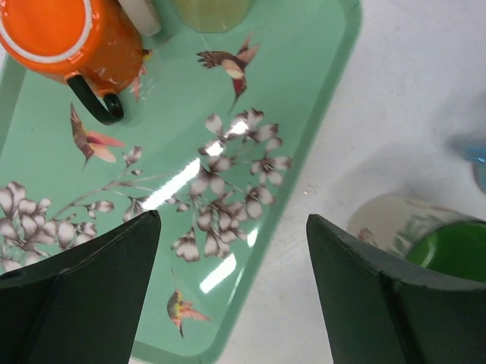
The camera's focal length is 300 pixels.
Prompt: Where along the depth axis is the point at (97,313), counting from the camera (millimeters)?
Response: 89 millimeters

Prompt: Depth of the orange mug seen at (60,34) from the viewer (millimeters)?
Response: 213 millimeters

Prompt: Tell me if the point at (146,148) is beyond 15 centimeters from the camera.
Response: yes

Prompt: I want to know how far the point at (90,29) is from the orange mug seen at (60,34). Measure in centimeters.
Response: 2.2 centimeters

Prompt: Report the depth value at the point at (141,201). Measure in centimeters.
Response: 31.7 centimeters

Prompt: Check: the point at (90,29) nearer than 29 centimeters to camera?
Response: yes

